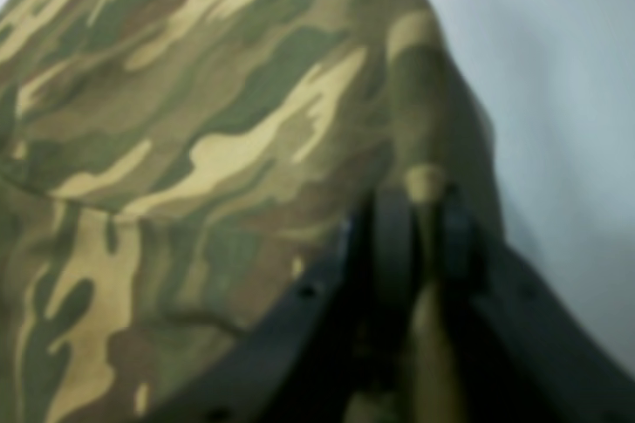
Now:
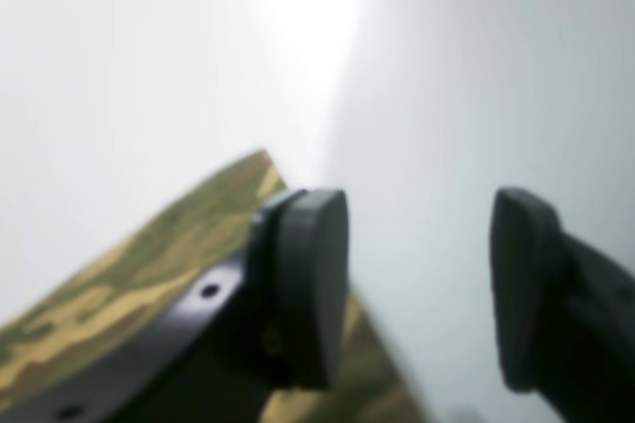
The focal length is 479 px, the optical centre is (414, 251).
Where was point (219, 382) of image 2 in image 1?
on the gripper
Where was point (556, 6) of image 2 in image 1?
out of view
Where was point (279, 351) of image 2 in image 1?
on the gripper
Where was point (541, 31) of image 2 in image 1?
out of view
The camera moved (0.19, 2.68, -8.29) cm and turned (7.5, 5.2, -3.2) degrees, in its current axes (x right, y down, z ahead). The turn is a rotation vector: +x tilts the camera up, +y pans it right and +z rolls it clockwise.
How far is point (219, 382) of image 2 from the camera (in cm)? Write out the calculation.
Same point in image 1: it moves with the camera, so can't triangulate
Estimated depth: about 7.6 cm
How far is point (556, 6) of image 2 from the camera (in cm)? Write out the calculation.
Same point in image 1: out of view, so can't triangulate
Estimated depth: about 21.9 cm
